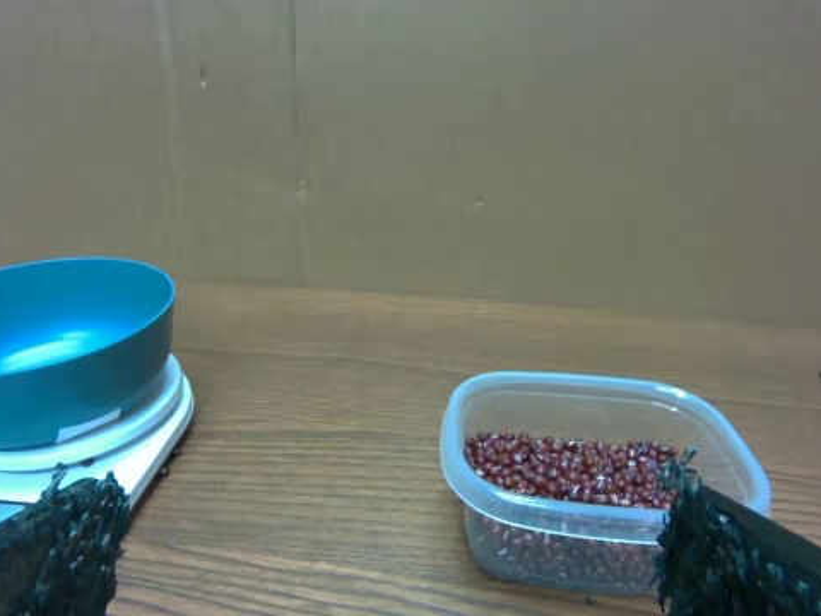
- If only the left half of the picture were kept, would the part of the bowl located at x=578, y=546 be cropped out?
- Yes
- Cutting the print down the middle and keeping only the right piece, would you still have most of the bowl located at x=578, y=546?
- Yes
